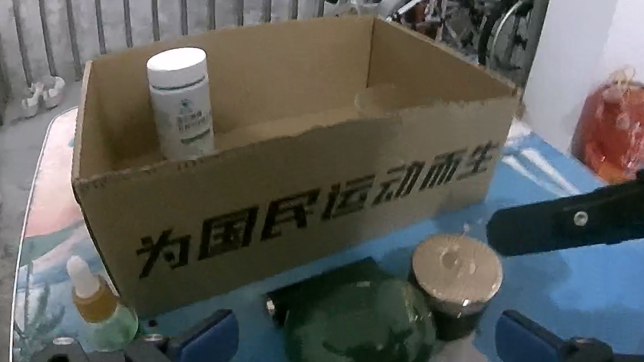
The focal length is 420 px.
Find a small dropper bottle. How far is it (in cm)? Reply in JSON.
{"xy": [115, 323], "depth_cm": 17.8}
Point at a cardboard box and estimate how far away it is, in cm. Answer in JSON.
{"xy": [352, 130], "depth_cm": 23.4}
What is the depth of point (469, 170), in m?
0.33
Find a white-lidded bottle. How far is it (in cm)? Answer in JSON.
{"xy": [176, 73], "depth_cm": 29.3}
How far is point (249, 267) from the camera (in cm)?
26.8
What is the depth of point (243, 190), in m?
0.22
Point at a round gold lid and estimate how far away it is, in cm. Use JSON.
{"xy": [454, 268], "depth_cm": 24.4}
